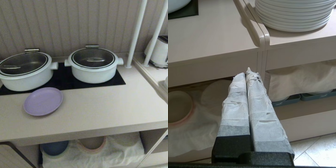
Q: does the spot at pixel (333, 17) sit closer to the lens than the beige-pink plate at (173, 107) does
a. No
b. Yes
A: b
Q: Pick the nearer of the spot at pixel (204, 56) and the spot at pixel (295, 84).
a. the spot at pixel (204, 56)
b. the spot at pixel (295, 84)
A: a
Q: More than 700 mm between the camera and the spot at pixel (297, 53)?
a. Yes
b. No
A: b
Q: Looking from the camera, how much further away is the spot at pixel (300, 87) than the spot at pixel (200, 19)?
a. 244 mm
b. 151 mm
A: a
